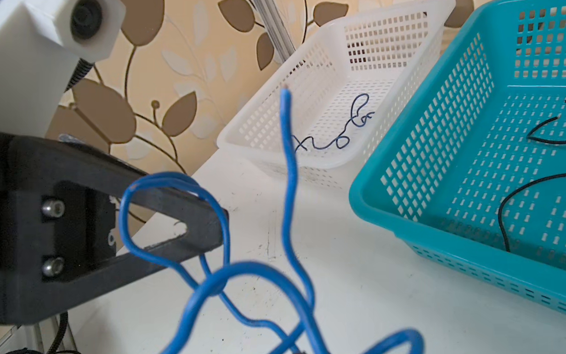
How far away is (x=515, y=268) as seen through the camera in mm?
177

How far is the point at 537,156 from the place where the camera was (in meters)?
0.33

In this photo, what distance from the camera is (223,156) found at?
0.69 m

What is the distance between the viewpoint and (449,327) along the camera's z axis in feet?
0.86

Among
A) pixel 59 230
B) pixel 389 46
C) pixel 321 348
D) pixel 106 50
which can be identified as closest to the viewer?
pixel 321 348

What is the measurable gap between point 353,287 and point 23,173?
297 millimetres

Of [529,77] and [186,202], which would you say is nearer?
[186,202]

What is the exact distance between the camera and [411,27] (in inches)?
20.93

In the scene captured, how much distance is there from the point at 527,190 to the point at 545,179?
0.02 metres

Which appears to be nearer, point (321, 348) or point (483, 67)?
point (321, 348)

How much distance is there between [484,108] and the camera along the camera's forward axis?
40.6cm

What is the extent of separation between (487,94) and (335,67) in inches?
12.17

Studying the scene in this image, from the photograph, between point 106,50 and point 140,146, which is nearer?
point 106,50

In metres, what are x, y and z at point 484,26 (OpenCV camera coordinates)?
(0.265, -0.182, 0.394)

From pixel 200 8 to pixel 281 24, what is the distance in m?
0.20

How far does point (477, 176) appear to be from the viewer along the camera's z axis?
0.35 metres

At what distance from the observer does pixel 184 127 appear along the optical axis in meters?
0.73

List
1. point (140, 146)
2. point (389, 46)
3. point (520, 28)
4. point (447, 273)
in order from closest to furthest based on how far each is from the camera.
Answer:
point (447, 273)
point (520, 28)
point (389, 46)
point (140, 146)

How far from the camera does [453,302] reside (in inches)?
10.75

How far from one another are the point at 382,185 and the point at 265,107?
1.102 feet

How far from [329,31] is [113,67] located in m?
0.42

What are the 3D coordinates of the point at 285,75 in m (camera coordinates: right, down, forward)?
(0.009, -0.177, 0.597)

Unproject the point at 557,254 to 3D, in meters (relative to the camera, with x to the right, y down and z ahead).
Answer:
(0.247, 0.065, 0.254)
